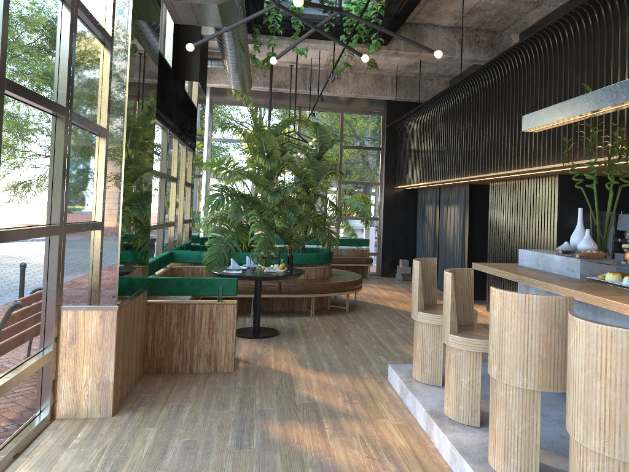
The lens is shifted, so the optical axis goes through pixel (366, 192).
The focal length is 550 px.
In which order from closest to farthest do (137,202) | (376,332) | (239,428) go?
(239,428) < (137,202) < (376,332)

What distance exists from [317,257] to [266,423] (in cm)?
434

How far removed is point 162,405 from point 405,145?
8501mm

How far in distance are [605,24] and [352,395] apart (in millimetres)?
3915

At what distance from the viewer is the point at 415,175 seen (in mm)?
11020

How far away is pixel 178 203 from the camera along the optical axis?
7.78m

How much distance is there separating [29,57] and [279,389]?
3044mm

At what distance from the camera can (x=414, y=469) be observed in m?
3.21

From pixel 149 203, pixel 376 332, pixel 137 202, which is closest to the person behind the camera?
pixel 137 202

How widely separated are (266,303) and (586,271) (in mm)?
5000

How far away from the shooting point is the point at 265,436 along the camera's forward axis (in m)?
3.60

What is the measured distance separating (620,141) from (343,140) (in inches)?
192

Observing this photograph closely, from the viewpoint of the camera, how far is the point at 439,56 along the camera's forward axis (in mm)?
3872

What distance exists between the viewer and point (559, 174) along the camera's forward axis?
259 inches

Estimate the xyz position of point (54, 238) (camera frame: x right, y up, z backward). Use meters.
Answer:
(-2.13, -0.31, -3.73)

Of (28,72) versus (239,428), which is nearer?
(28,72)

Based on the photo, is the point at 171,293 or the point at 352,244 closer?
the point at 171,293

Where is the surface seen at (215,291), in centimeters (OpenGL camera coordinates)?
(-138, -91, -498)

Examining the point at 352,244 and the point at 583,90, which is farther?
the point at 352,244

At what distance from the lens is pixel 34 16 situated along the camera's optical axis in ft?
11.0

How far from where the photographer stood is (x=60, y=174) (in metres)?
3.75

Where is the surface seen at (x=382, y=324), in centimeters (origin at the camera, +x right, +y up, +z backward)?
(22, -176, -727)

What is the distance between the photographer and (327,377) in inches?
194
